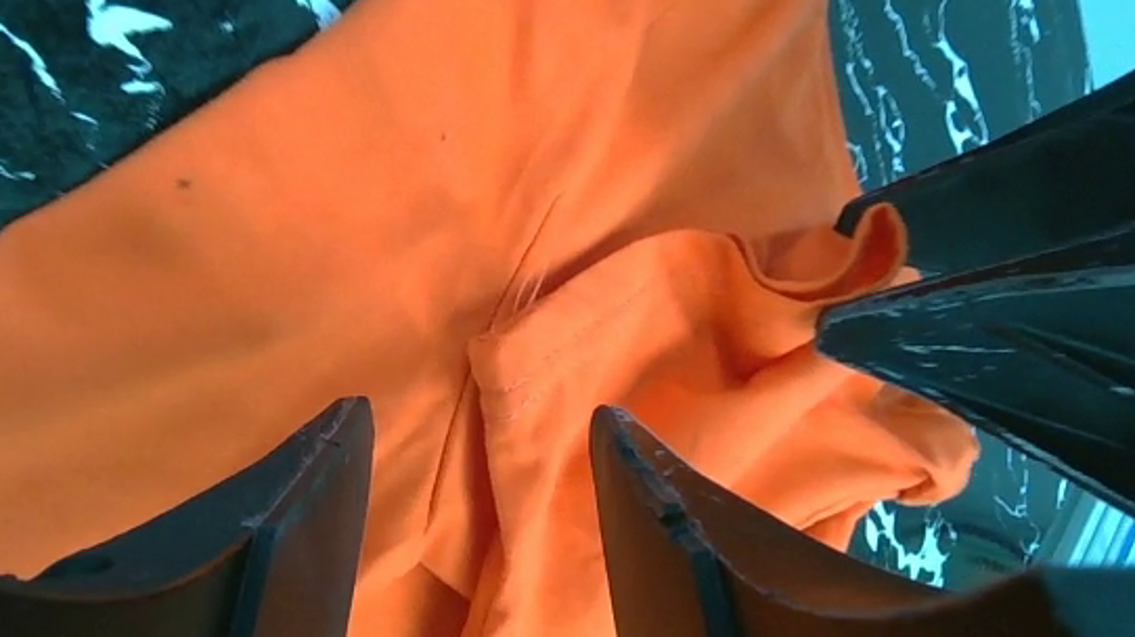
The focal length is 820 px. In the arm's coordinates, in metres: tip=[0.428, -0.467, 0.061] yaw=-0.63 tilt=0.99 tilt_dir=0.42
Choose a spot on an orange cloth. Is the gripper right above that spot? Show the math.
Orange cloth: pixel (541, 191)
Spot straight below the gripper: (393, 399)
Error right in the picture ≈ 0.037 m
Error up in the picture ≈ 0.047 m
Picture right, in the arm's axes = (cos(yaw), sin(yaw)) = (cos(-0.63), sin(-0.63)) = (0.808, -0.589)
Picture up, in the arm's axes = (-sin(yaw), cos(yaw)) = (0.589, 0.808)
Move = error right × picture right + error up × picture up = 0.037 × (0.808, -0.589) + 0.047 × (0.589, 0.808) = (0.058, 0.016) m
New position = tip + move = (0.428, -0.467) + (0.058, 0.016) = (0.486, -0.451) m
Length of the move = √(0.058² + 0.016²) = 0.060 m
Lined up (within 0.02 m)? 0.060 ≥ 0.02, so no
